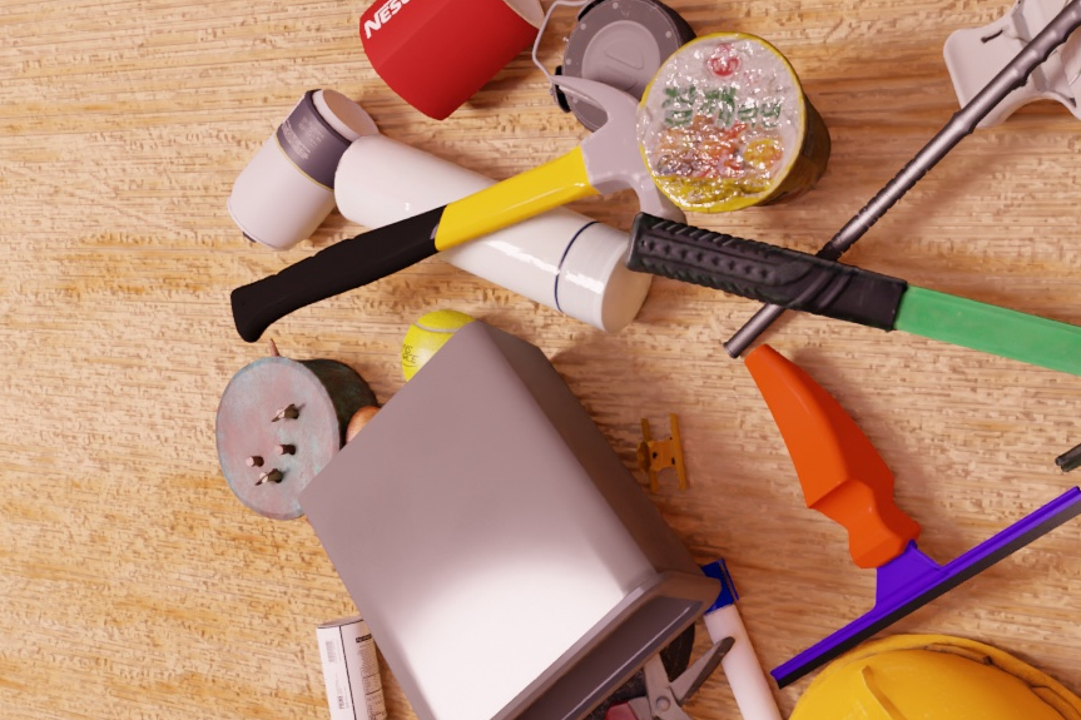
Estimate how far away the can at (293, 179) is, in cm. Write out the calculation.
Opposite edges: (356, 103), (248, 238)
True span across the view ≈ 12.7 cm
Span in the image = √((356 - 248)² + (238 - 103)²) = 173 px
Focal length ≈ 1150 px
Depth = focal length × true span / span in the image = 1150 × 12.7 / 173 = 84.4 cm
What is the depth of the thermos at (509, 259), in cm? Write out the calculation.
Opposite edges: (338, 160), (648, 295)
True span across the view ≈ 23.0 cm
Span in the image = √((648 - 338)² + (295 - 160)²) = 338 px
Depth = focal length × true span / span in the image = 1150 × 23.0 / 338 = 78.3 cm
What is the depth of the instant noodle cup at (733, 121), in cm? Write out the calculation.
Opposite edges: (637, 126), (826, 128)
True span across the view ≈ 11.2 cm
Span in the image = √((826 - 637)² + (128 - 126)²) = 189 px
Depth = focal length × true span / span in the image = 1150 × 11.2 / 189 = 68.1 cm
